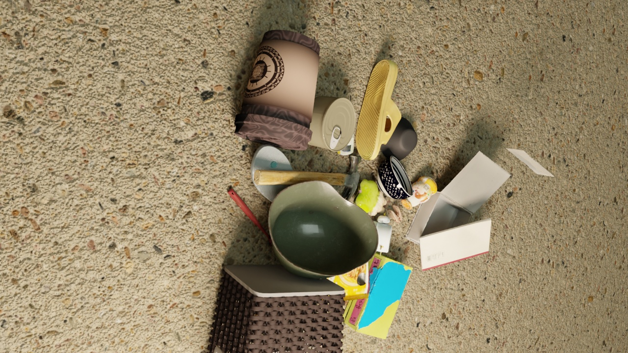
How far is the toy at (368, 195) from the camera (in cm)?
122.0
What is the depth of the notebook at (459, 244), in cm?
130.8
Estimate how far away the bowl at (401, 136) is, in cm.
123.5
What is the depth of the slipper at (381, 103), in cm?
116.1
